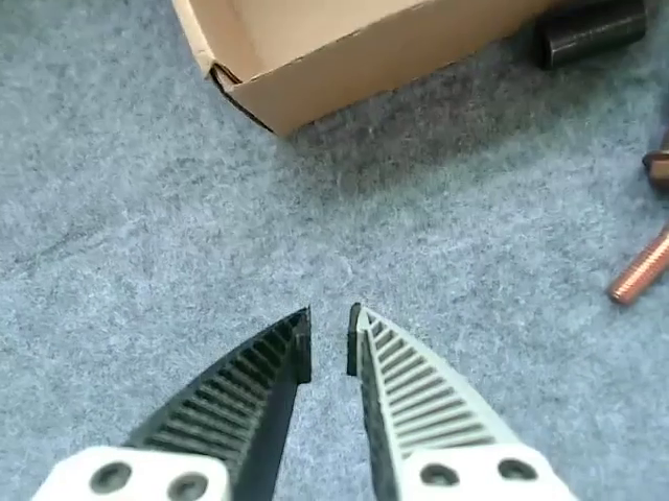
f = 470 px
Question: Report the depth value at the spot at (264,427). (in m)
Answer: Roughly 0.092 metres from the viewpoint.

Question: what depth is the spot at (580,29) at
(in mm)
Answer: Maybe 157 millimetres.

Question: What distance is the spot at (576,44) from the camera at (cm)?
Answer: About 15.8 centimetres from the camera.

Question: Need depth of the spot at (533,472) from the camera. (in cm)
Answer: I'd estimate 7.3 centimetres.

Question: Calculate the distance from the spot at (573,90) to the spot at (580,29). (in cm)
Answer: Somewhere around 2.1 centimetres.

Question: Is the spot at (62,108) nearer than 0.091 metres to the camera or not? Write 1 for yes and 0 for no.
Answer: 0

